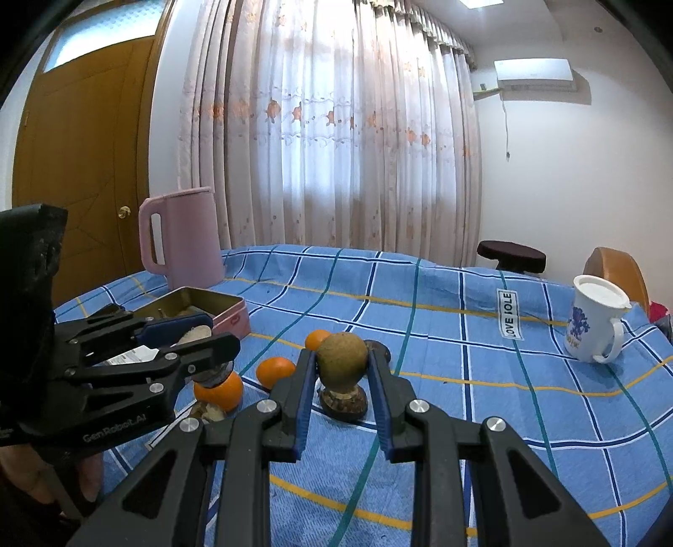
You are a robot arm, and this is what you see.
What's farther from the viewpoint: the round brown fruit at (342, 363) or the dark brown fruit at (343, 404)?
I think the dark brown fruit.

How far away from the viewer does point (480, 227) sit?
I'd estimate 224.9 cm.

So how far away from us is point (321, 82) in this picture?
107.5 cm from the camera.

